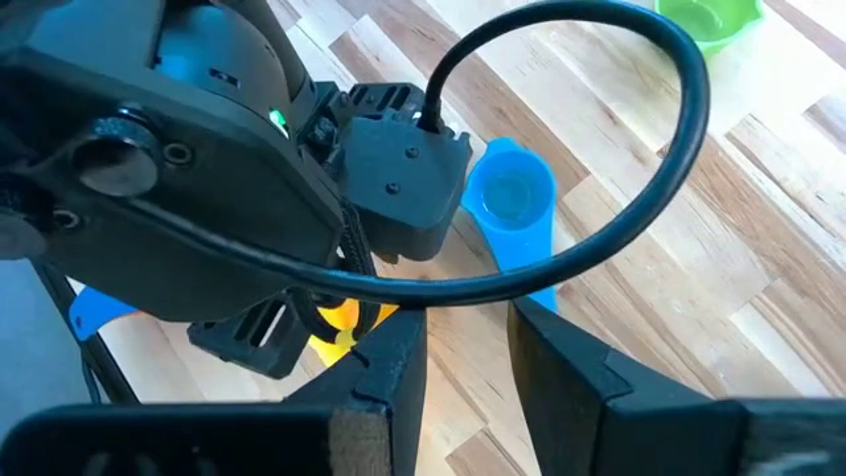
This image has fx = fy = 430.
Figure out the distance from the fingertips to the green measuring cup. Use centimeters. 34.0
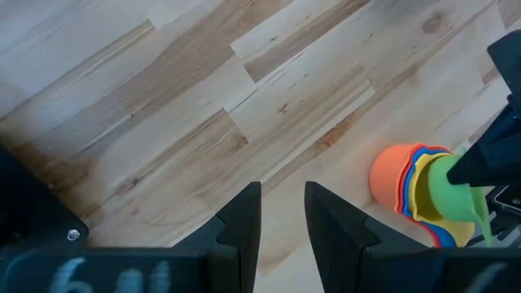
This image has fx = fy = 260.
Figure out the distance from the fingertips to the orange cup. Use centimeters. 21.4
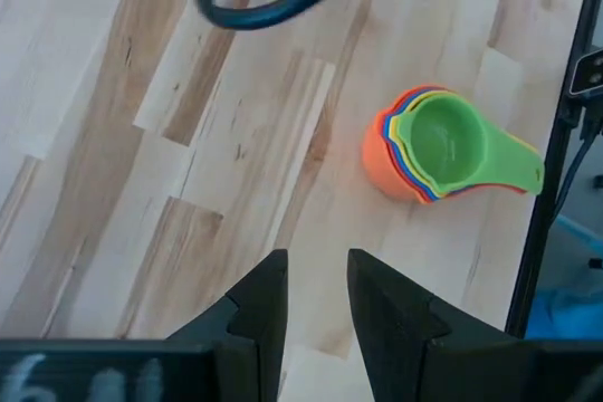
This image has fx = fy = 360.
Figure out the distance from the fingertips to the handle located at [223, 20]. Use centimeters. 25.5
